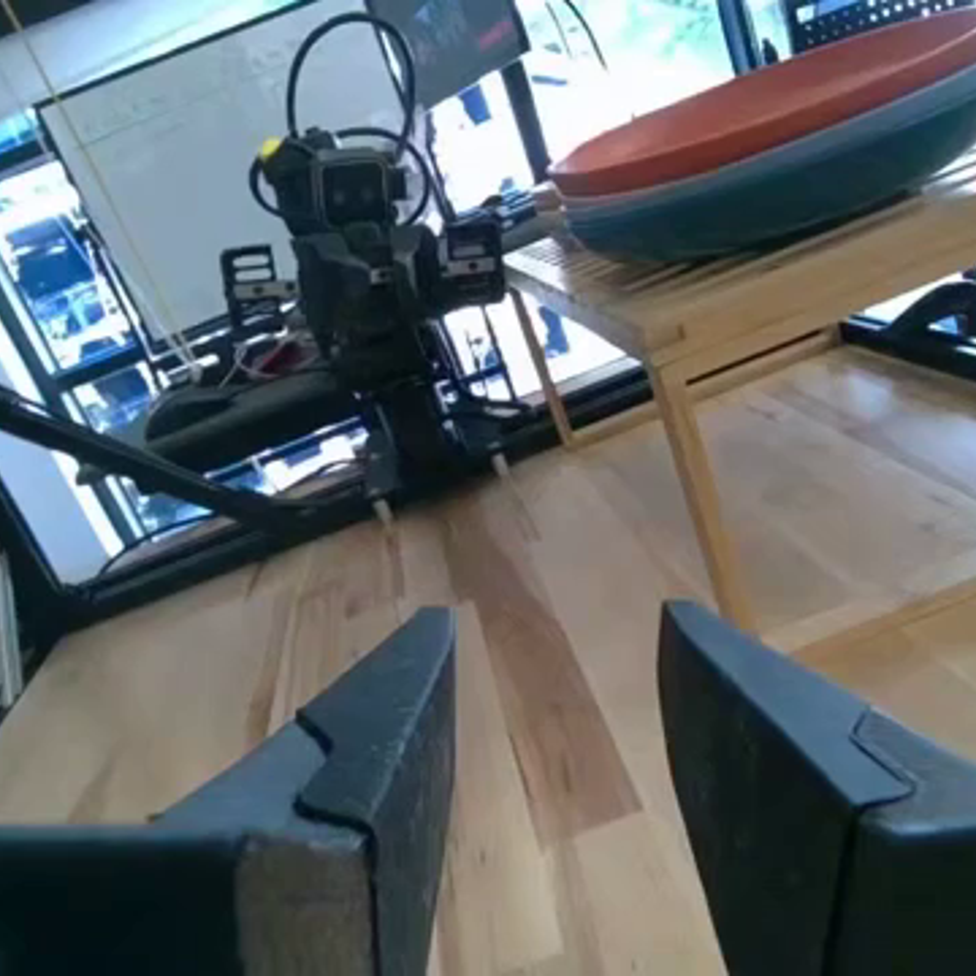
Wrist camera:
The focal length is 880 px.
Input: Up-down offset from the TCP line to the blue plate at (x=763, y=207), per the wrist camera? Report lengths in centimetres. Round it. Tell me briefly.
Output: That's 4cm up, gripper frame.
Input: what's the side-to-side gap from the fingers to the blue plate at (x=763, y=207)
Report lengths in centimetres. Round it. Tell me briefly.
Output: Roughly 10cm to the right.
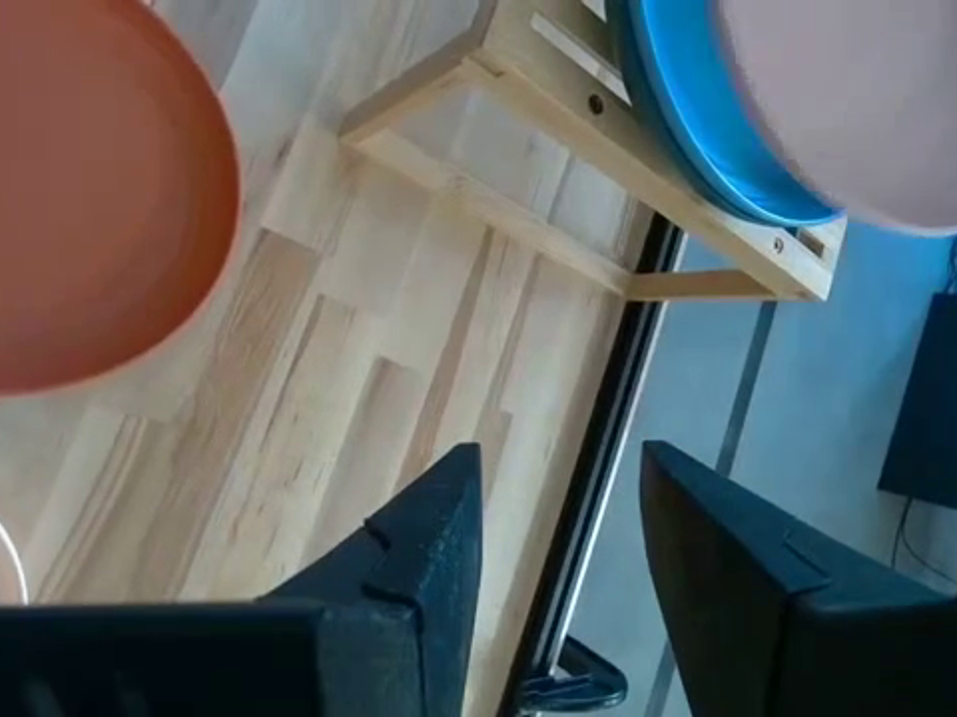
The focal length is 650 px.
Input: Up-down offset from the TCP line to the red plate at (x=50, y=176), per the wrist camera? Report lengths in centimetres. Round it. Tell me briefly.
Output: That's 3cm up, gripper frame.
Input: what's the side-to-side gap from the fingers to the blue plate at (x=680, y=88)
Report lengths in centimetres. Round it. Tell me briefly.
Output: Roughly 5cm to the right.
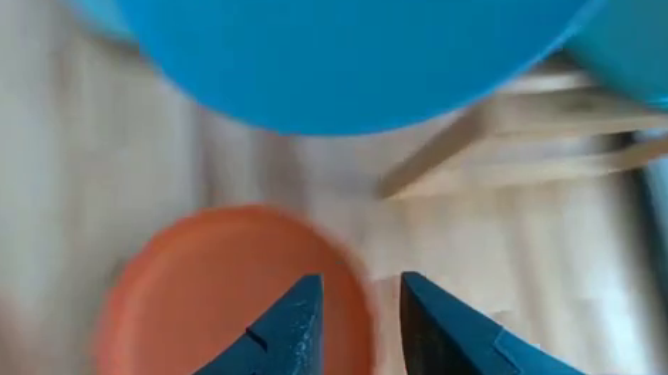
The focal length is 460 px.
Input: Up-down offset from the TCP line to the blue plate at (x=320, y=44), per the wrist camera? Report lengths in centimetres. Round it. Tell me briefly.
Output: That's 5cm up, gripper frame.
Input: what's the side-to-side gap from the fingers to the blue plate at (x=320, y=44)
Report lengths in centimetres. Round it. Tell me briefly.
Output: Roughly 1cm to the left.
